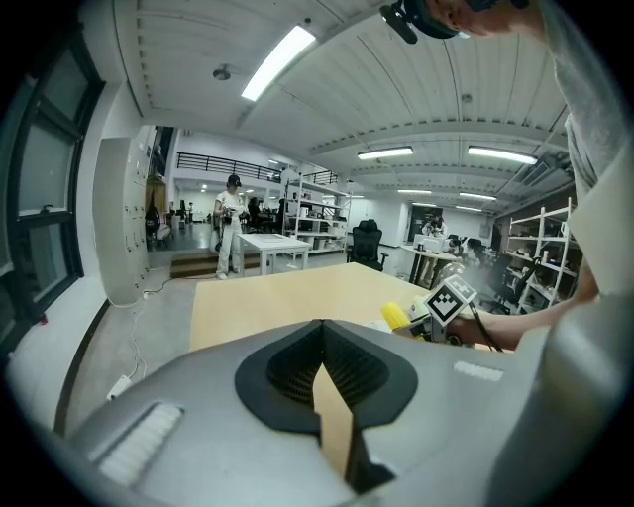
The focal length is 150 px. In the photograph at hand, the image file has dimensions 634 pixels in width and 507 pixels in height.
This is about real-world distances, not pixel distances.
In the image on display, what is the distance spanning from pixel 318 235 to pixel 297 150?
2.21 m

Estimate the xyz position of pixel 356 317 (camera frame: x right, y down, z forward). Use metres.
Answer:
(0.125, 0.231, 0.462)

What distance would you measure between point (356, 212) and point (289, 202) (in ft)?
9.40

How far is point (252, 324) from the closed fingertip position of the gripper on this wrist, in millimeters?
365

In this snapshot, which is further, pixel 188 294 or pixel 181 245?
pixel 181 245

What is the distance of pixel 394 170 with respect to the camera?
12.177ft

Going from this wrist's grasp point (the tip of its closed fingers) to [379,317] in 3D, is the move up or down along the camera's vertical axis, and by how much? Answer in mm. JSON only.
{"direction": "down", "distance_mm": 187}

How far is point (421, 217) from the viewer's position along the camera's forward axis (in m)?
4.68

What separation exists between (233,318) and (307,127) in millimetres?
3292

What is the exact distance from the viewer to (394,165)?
144.30 inches

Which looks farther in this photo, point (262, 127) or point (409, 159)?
point (409, 159)

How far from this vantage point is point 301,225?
14.248 feet

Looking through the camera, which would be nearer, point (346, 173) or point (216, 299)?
point (216, 299)

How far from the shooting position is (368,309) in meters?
0.51

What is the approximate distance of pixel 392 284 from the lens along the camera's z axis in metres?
0.76

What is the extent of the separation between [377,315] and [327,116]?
2.91m

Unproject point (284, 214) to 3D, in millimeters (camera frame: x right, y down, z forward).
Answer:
(-812, -815, 3497)

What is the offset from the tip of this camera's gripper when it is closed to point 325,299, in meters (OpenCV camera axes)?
(0.019, 0.147, 0.449)

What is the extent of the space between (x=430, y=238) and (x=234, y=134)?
398.1 cm

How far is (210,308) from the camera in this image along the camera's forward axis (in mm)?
395

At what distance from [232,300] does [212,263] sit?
8.010 ft

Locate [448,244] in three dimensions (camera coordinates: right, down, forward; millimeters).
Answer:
(3532, -108, 3309)

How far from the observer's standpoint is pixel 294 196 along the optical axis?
342.6 cm

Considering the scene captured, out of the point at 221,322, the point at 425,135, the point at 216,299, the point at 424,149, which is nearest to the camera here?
the point at 221,322

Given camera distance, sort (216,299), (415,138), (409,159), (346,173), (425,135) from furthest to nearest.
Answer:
1. (346,173)
2. (409,159)
3. (415,138)
4. (425,135)
5. (216,299)

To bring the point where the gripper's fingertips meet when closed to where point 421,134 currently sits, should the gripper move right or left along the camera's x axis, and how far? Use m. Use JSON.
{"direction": "right", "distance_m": 1.636}

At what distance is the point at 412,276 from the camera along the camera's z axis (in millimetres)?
2285
